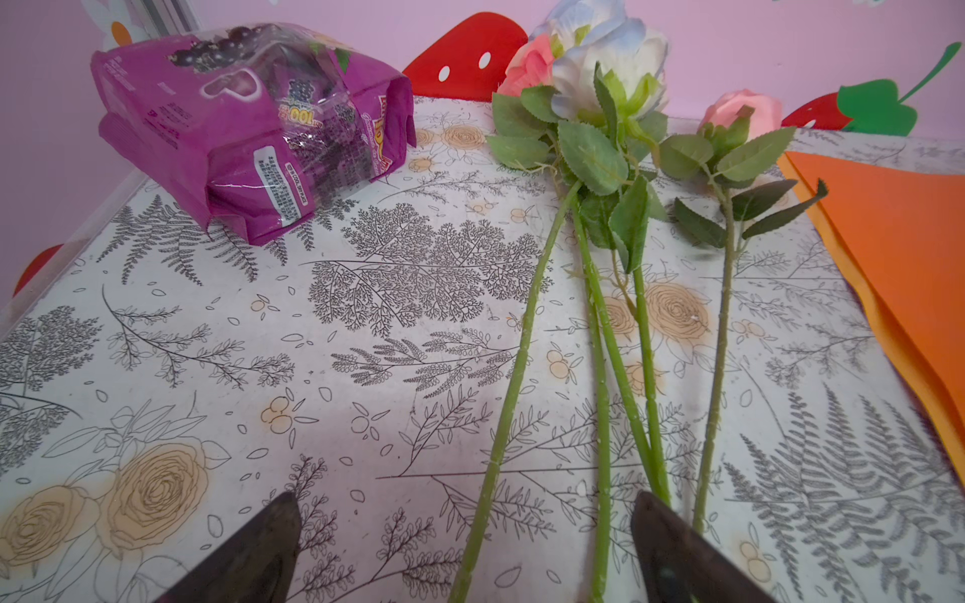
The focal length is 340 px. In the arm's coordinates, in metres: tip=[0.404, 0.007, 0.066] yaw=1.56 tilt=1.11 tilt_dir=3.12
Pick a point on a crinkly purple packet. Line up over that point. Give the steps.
Crinkly purple packet: pixel (259, 118)
Spot straight below the gripper: (462, 534)
Gap right in the image ~ -0.115 m
Gap up in the image ~ 0.182 m
Image right, in the arm's axes = (cos(yaw), sin(yaw)) = (cos(1.56), sin(1.56)) = (0.011, 1.000)
Image up, in the arm's axes = (-sin(yaw), cos(yaw)) = (-1.000, 0.011)
Move = gap right * image right + gap up * image up = -0.115 * (0.011, 1.000) + 0.182 * (-1.000, 0.011) = (-0.183, -0.113) m
New position = tip + move = (0.404, 0.007) + (-0.183, -0.113) = (0.221, -0.106) m
Length of the move = sqrt((-0.183)**2 + (-0.113)**2) = 0.215 m
Lined up to begin with (within 0.02 m)? 0.215 >= 0.02, so no
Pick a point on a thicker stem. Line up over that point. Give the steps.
Thicker stem: pixel (638, 273)
Spot straight below the gripper: (462, 534)
Gap right in the image ~ 0.106 m
Gap up in the image ~ 0.123 m
Image right, in the arm's axes = (cos(yaw), sin(yaw)) = (cos(1.56), sin(1.56)) = (0.011, 1.000)
Image up, in the arm's axes = (-sin(yaw), cos(yaw)) = (-1.000, 0.011)
Move = gap right * image right + gap up * image up = 0.106 * (0.011, 1.000) + 0.123 * (-1.000, 0.011) = (-0.122, 0.107) m
New position = tip + move = (0.404, 0.007) + (-0.122, 0.107) = (0.282, 0.114) m
Length of the move = sqrt((-0.122)**2 + 0.107**2) = 0.162 m
Lined up to begin with (within 0.02 m)? 0.162 >= 0.02, so no
